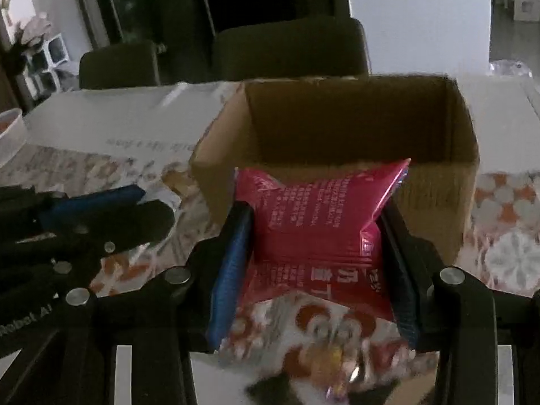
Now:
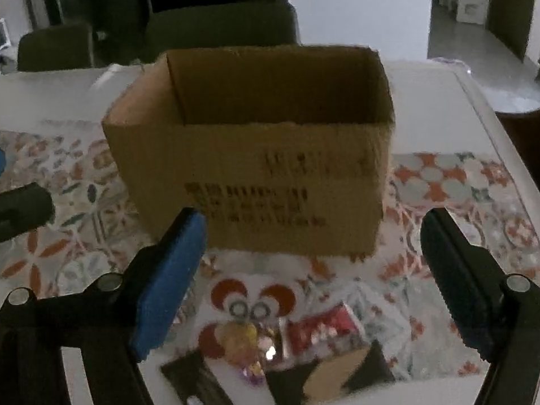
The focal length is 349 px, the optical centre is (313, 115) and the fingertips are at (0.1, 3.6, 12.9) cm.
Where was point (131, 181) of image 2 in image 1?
[215, 209]
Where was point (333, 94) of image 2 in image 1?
[412, 120]
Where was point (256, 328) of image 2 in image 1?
[340, 351]
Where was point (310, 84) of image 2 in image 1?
[390, 111]
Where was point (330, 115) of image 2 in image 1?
[414, 147]
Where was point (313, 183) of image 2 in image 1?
[400, 213]
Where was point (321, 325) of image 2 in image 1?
[401, 347]
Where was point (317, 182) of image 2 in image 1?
[404, 212]
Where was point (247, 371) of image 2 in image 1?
[330, 392]
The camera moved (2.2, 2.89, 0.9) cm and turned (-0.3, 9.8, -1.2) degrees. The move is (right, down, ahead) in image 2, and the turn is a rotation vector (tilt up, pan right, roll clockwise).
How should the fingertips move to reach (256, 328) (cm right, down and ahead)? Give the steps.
Same point in image 1: (340, 351)
Lens distortion: too large to triangulate
Estimated depth ~ 23.4 cm
Right of the camera ~ -4.5 cm
Down from the camera ~ 16.7 cm
Offset = (right, down, depth) - fingertips = (-4.5, 16.7, 23.4) - (0.1, 3.6, 12.9) = (-4.6, 13.1, 10.5) cm
Between the fingers? no
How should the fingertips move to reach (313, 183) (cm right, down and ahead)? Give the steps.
Same point in image 1: (400, 213)
Lens distortion: too large to triangulate
Estimated depth ~ 25.7 cm
Right of the camera = (x - centre x) * depth / focal length = (313 - 313) * 25.7 / 349 = 0.0 cm
Down from the camera = (y - centre y) * depth / focal length = (183 - 115) * 25.7 / 349 = 5.0 cm
Offset = (right, down, depth) - fingertips = (0.0, 5.0, 25.7) - (0.1, 3.6, 12.9) = (-0.1, 1.4, 12.8) cm
Between the fingers? no
